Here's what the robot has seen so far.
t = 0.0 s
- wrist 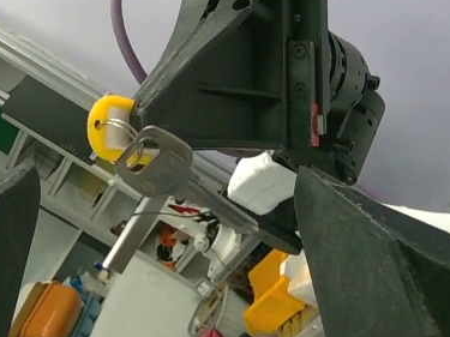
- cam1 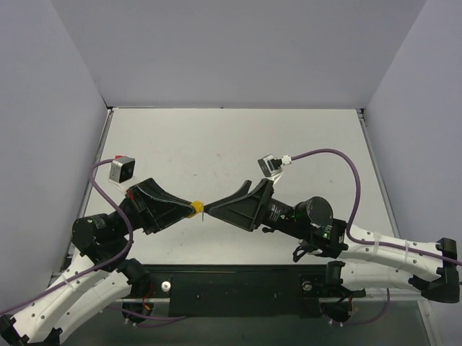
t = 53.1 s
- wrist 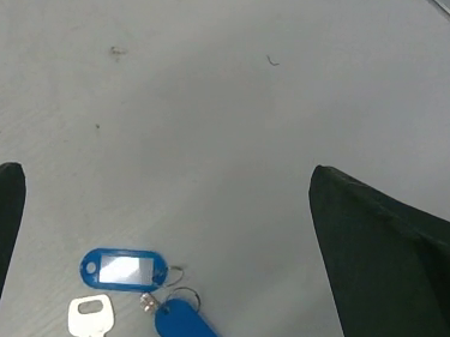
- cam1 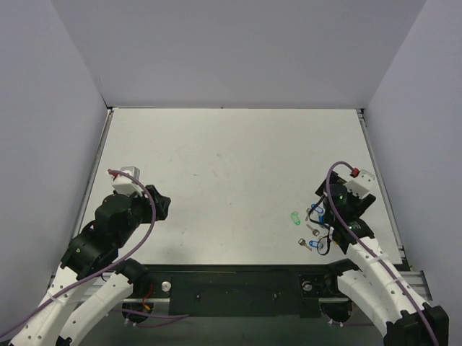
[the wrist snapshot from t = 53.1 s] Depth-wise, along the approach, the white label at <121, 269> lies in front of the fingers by 23 mm.
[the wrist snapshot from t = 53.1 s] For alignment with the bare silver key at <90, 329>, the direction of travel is left.
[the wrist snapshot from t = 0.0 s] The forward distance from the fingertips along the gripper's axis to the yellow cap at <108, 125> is 16 mm.
